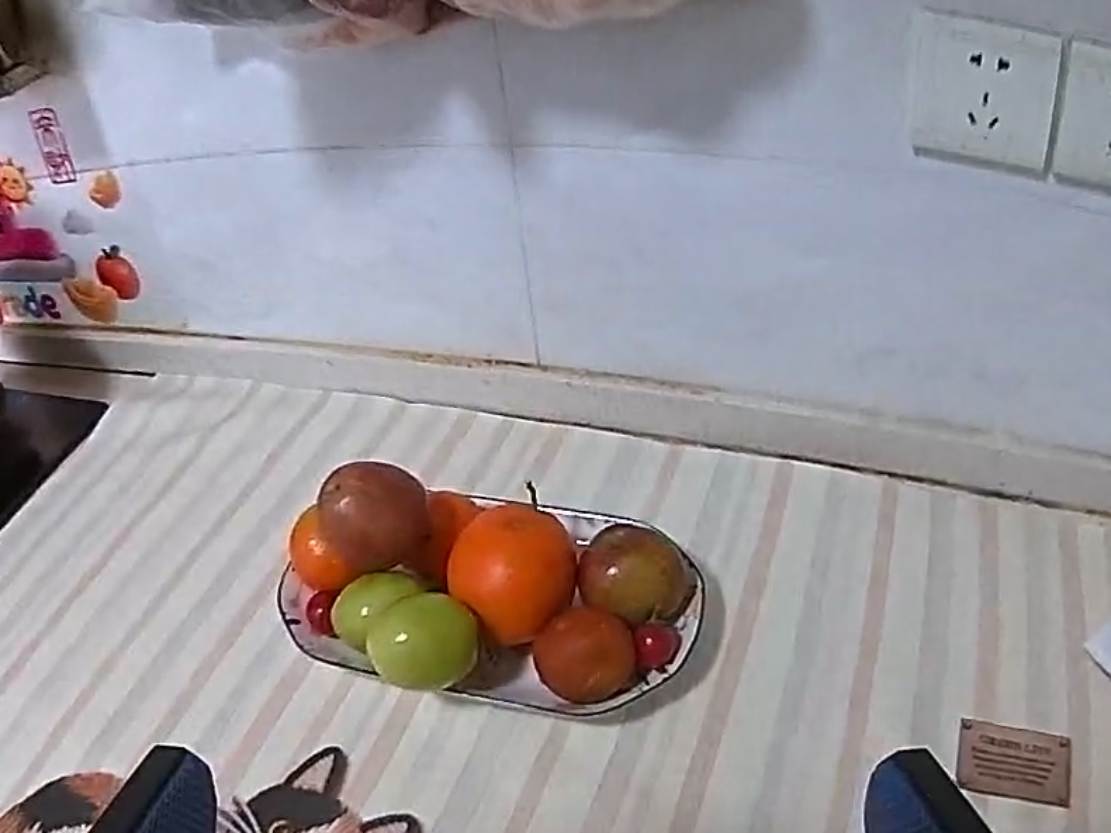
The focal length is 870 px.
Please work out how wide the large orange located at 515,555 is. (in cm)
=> 7.4cm
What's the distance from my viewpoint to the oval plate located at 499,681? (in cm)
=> Around 52.1cm.
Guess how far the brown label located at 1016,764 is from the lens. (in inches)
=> About 17.5in.
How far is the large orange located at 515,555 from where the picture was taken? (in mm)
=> Roughly 501mm from the viewpoint.
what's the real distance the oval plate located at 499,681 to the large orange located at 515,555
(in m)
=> It comes to 0.081m.
